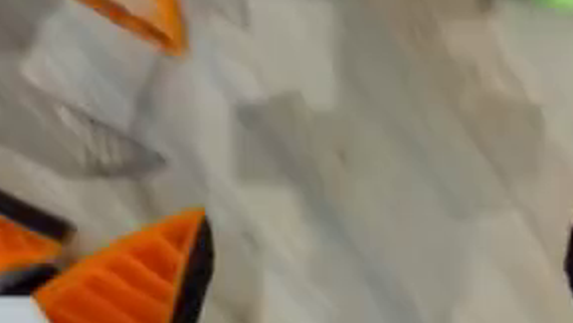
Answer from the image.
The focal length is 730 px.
> Compute the depth difference, the point at x=70, y=12 minus the point at x=22, y=204.
A. 8.9 inches
B. 3.2 inches
C. 5.4 inches
C.
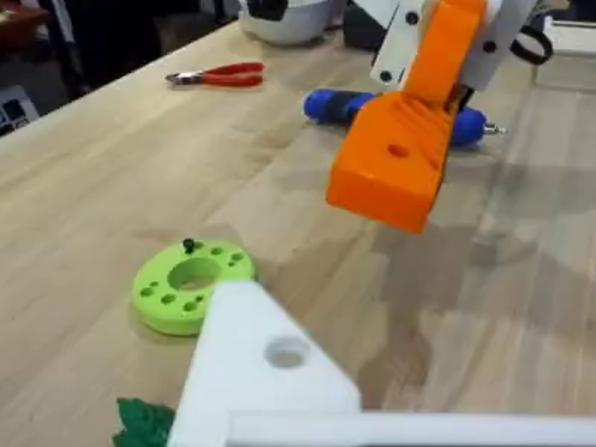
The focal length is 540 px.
> Compute the depth difference, the point at x=246, y=230 minus the point at x=425, y=189.
A. 24.5 inches
B. 5.7 inches
C. 11.8 inches
D. 51.0 inches
C.
